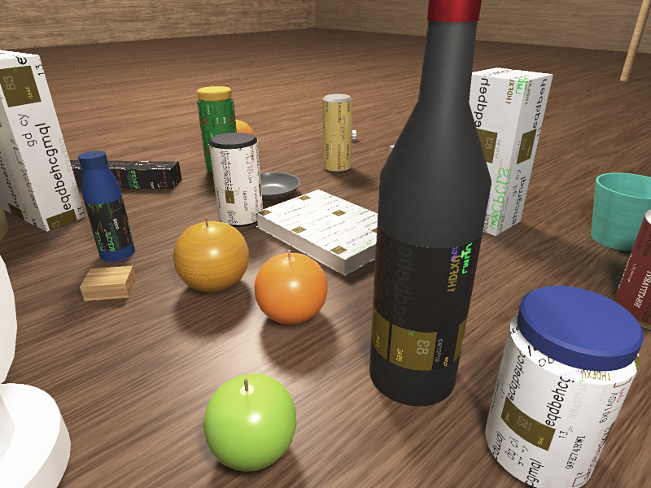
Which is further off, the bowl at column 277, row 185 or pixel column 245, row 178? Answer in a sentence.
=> I think the bowl at column 277, row 185.
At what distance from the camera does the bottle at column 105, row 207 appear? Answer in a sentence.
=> Its depth is about 54.7cm.
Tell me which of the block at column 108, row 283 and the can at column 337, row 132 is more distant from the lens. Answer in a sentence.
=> The can is farther.
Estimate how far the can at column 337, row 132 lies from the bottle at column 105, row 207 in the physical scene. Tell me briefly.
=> Straight line: 42.1cm.
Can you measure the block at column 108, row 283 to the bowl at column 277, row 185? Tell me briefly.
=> roughly 35.8cm
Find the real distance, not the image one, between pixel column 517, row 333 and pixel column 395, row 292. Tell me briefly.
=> 8.6cm or so.
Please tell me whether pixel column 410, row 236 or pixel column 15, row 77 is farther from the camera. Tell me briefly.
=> pixel column 15, row 77
